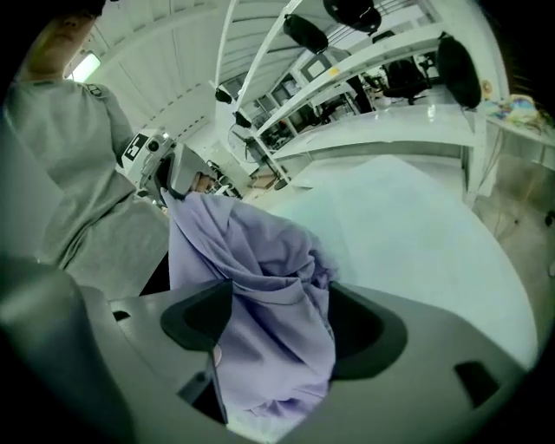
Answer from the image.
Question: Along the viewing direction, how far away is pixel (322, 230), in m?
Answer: Around 0.298 m

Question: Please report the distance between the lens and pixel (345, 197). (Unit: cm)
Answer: Around 32.8 cm

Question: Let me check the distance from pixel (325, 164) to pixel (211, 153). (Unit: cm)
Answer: Around 379.5 cm

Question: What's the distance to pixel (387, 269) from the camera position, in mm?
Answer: Around 162 mm

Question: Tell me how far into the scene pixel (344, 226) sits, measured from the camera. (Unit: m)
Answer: Around 0.268 m

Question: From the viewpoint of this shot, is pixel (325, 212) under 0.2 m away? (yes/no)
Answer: No

